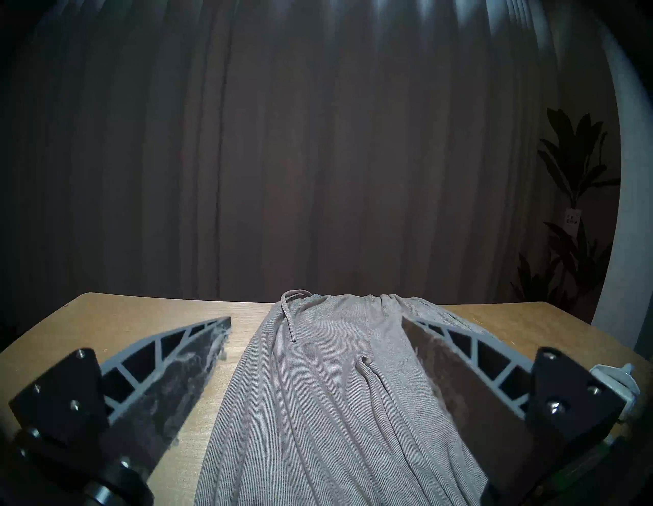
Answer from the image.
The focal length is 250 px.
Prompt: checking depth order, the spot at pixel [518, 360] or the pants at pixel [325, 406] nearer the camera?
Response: That would be the spot at pixel [518, 360].

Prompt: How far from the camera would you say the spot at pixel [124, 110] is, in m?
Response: About 0.892m from the camera.

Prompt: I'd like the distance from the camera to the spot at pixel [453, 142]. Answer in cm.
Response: Estimated at 110.9cm.

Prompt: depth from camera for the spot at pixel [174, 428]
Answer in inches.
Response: Somewhere near 2.5in.

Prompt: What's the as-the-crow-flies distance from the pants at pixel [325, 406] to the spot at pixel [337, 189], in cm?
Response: Around 96.7cm.

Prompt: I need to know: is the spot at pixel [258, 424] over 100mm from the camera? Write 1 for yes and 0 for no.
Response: 1

